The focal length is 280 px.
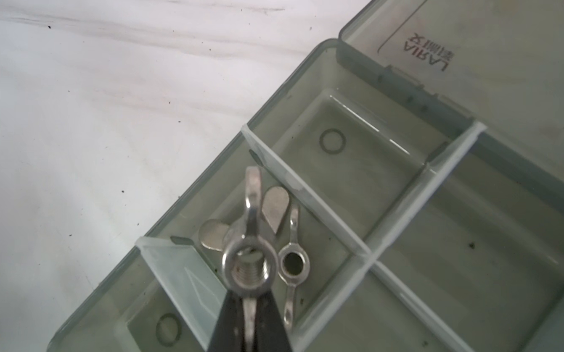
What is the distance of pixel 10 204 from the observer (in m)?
0.198

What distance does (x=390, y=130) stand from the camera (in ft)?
0.562

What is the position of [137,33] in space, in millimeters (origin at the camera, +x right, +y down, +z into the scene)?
(-126, -116, 220)

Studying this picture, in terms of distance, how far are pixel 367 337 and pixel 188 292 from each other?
91 mm

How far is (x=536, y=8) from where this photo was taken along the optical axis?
0.183 metres

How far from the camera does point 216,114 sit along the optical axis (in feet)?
0.637

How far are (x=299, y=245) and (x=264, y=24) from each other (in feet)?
0.499

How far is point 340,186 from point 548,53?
138 millimetres

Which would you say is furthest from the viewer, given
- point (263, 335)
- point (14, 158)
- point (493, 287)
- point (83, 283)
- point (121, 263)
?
point (14, 158)

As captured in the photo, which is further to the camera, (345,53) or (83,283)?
(83,283)

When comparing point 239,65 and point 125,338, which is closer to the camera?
point 125,338

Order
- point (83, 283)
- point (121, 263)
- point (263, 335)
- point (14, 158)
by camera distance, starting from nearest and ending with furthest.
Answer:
point (263, 335) → point (121, 263) → point (83, 283) → point (14, 158)

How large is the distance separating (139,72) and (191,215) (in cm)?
13.7

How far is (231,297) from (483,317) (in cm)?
12.7

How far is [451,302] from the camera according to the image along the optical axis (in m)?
0.154

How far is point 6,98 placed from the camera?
0.223 metres

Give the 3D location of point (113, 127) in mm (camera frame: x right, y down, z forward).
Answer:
(-132, -35, 202)

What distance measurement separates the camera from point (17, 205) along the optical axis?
19.7 cm

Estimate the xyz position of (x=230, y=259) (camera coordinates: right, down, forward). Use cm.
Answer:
(-1.6, 2.3, 8.8)

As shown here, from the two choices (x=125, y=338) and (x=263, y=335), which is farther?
(x=125, y=338)

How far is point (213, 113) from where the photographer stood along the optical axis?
0.639 feet

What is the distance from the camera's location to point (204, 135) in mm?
192

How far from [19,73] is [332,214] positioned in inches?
12.07
